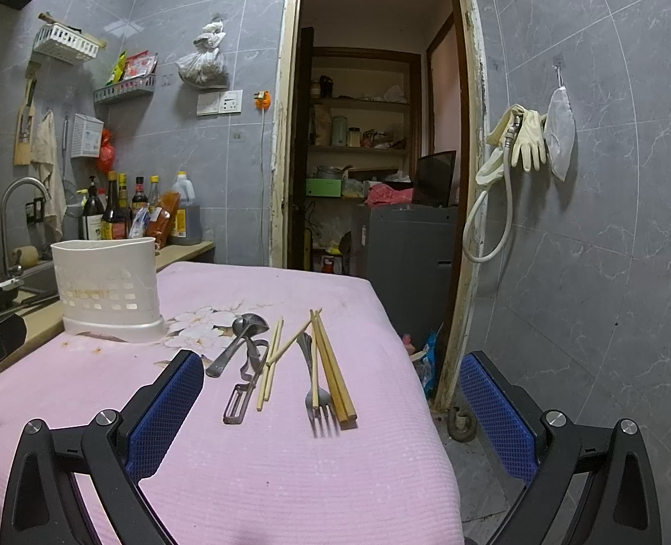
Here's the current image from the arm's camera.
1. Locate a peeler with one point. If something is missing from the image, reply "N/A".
(242,392)
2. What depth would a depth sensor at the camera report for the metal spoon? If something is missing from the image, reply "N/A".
36.6 cm
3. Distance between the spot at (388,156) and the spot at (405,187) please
33.0 cm
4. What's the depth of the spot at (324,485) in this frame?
16.9 cm
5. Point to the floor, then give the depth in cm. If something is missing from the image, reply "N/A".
(491,469), 85.1 cm
